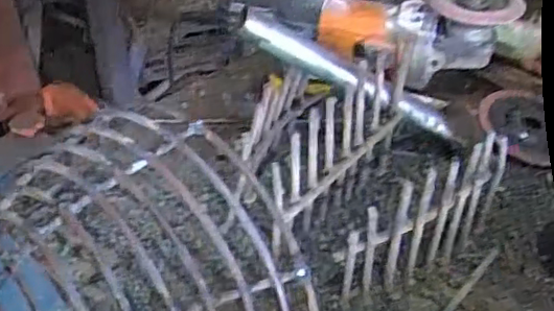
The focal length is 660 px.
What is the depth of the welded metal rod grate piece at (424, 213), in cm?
45.4
